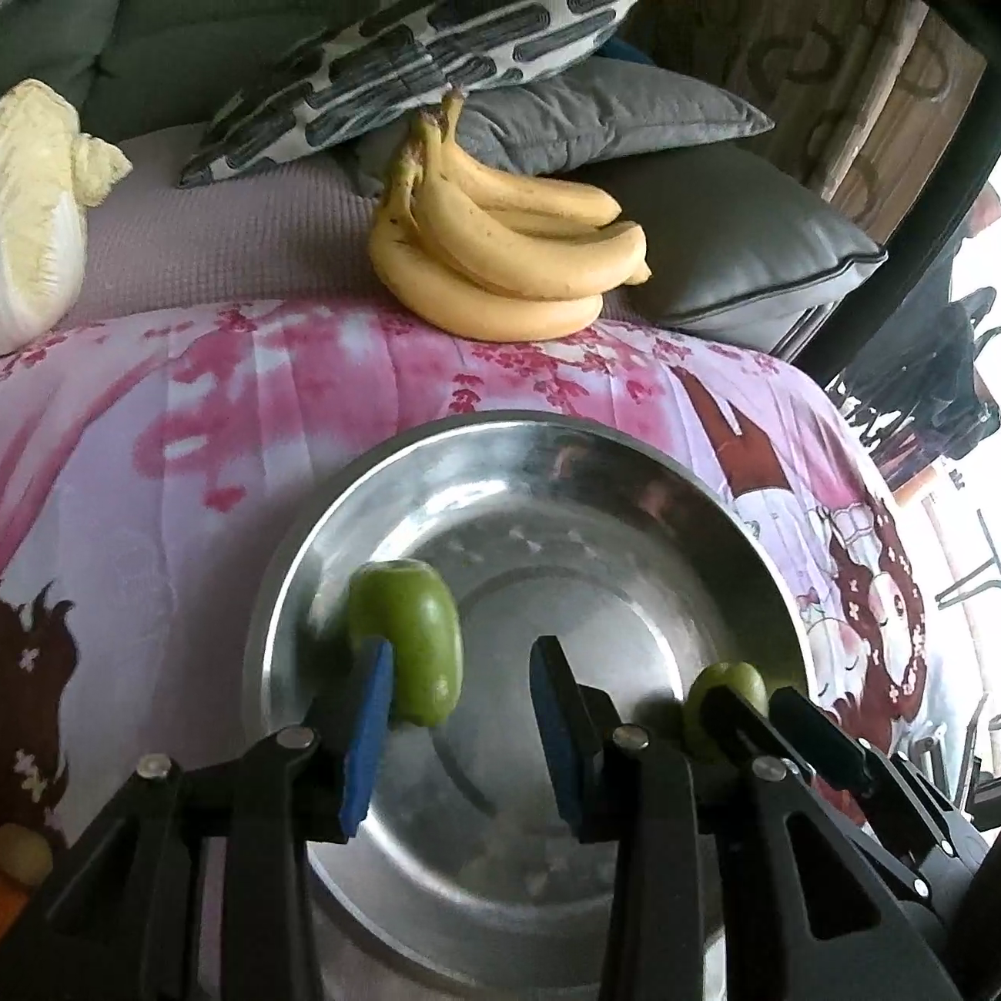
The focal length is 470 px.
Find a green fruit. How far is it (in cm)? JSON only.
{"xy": [402, 599], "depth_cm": 14.5}
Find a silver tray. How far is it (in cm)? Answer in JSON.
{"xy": [560, 526], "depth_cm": 21.9}
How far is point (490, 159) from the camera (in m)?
0.321
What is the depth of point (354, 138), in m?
0.326
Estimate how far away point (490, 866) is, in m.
0.139
